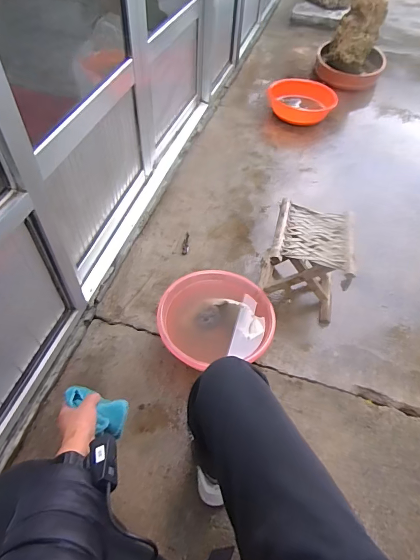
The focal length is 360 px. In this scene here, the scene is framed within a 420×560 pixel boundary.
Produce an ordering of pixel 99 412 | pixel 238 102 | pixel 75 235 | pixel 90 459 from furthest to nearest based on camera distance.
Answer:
pixel 238 102 > pixel 75 235 > pixel 99 412 > pixel 90 459

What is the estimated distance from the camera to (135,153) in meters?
1.34

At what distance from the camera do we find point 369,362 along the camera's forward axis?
1045 millimetres

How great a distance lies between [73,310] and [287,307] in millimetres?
686

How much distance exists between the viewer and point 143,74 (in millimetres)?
1223

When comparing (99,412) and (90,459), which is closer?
(90,459)

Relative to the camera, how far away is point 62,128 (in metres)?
0.91

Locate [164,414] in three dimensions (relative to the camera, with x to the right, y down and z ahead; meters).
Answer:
(-0.126, 0.375, 1.008)

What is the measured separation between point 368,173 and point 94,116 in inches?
47.30

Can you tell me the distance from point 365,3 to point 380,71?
366 millimetres

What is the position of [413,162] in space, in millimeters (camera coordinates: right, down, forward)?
(943, -547, 1680)

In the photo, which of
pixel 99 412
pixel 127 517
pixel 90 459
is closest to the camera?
pixel 90 459

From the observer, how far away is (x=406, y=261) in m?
1.32

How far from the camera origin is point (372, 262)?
1.38 meters

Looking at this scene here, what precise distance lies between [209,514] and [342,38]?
7.603ft

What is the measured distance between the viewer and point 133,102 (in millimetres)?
1202

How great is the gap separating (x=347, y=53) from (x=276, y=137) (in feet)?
2.23

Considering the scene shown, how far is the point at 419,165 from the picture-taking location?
65.22 inches

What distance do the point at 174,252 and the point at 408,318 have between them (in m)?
0.82

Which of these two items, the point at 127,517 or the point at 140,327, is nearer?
the point at 127,517

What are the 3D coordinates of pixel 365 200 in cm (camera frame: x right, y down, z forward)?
(66.1, -33.8, 153.3)

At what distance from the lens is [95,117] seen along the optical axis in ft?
3.37
